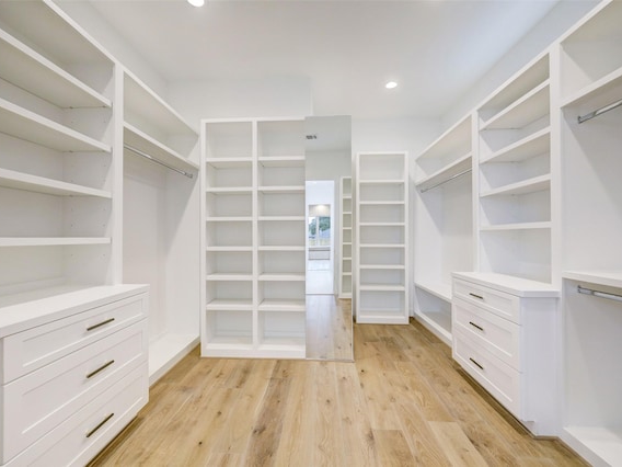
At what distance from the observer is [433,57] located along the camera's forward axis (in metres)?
2.72

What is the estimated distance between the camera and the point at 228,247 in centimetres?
266

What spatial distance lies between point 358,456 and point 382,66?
3.19m

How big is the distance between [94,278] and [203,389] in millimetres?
1125

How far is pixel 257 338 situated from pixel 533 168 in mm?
2777

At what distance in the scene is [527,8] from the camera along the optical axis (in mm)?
2121

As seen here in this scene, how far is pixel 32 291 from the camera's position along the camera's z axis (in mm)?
1477

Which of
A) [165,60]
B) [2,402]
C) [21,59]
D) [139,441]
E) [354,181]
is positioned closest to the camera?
[2,402]

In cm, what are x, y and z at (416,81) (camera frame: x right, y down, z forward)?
(116, -168, 312)

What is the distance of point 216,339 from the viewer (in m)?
2.82

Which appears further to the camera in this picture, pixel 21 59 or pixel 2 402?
pixel 21 59

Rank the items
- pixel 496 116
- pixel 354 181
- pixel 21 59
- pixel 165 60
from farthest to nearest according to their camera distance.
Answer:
pixel 354 181 → pixel 165 60 → pixel 496 116 → pixel 21 59

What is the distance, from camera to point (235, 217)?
8.63ft

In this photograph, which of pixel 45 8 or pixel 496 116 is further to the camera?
pixel 496 116

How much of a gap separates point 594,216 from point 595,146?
39 centimetres

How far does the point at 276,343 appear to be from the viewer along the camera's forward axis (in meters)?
2.75

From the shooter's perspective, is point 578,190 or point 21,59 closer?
point 21,59

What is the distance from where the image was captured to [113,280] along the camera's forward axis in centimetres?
166

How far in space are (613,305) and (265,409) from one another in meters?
2.13

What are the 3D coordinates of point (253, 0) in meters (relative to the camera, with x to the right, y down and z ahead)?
(-0.43, -1.70, 2.00)

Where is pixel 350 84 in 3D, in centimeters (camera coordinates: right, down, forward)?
(44, -167, 314)

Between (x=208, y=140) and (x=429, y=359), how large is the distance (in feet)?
9.92

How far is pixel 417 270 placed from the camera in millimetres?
3955
